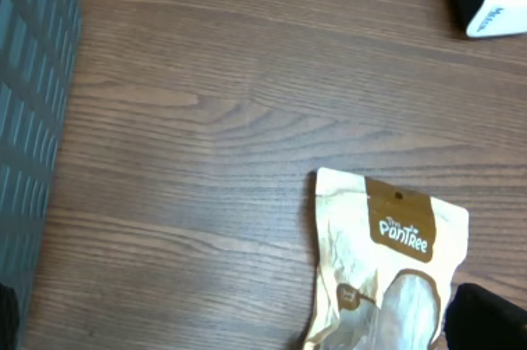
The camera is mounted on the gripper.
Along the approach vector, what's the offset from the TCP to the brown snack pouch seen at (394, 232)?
231 millimeters
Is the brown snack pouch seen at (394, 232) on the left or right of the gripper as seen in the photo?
right
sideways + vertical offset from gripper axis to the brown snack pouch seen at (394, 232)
137 millimeters right; 157 millimeters down
